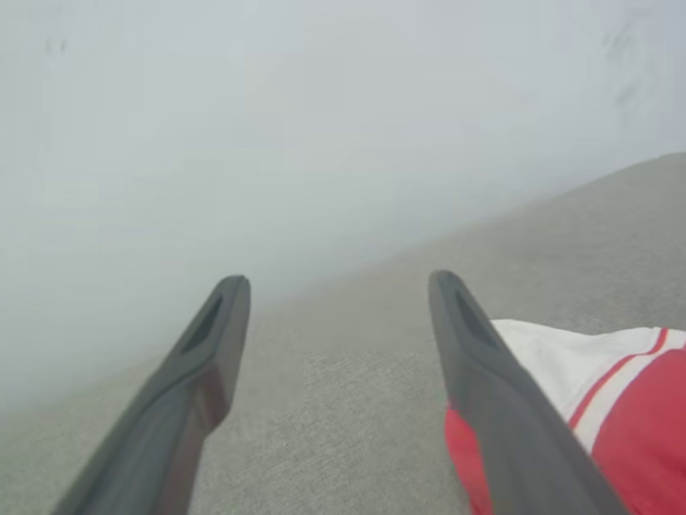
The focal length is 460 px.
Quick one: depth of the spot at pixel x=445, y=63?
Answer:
Approx. 58.7 centimeters
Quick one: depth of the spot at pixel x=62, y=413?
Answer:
Approx. 36.3 centimeters
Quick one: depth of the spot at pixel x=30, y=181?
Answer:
Approx. 48.0 centimeters
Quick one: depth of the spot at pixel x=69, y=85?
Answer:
Approx. 45.7 centimeters
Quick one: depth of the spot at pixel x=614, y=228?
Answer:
Approx. 44.4 centimeters
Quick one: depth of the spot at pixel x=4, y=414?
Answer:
Approx. 57.7 centimeters
